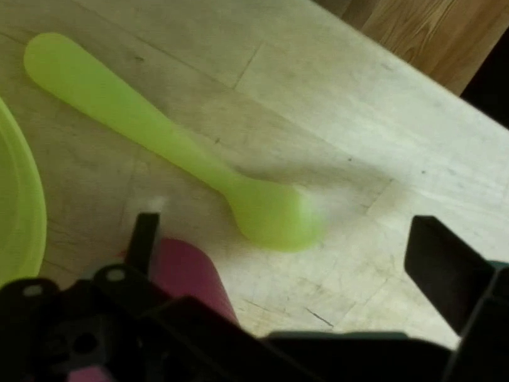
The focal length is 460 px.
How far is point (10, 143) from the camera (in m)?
0.19
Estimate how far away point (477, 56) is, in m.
1.12
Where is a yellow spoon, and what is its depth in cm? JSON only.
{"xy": [279, 219], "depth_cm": 21.7}
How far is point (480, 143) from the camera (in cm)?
21.4
